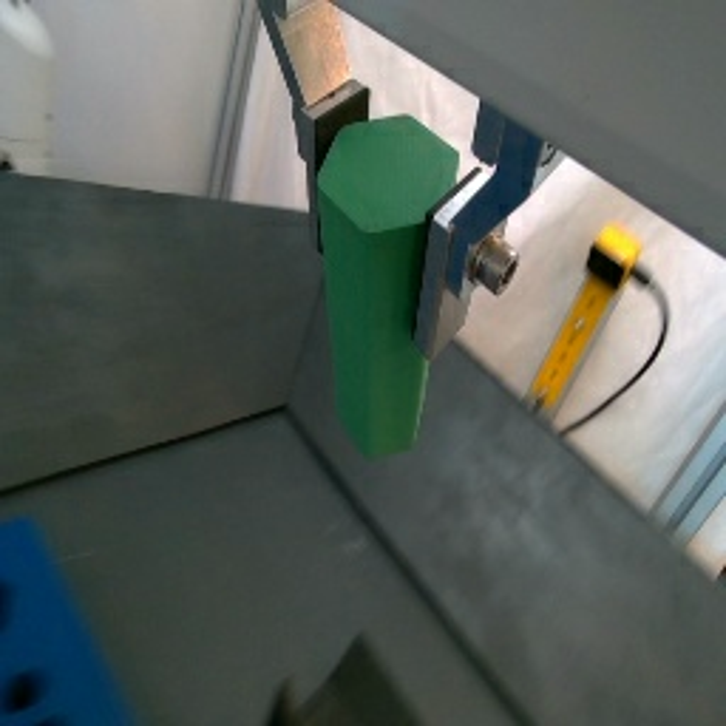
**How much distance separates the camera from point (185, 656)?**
Roughly 345 mm from the viewpoint.

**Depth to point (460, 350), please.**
It's 575 mm away.

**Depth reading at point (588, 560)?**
457 mm from the camera.

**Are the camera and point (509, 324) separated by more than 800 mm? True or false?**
false

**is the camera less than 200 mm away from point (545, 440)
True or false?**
false

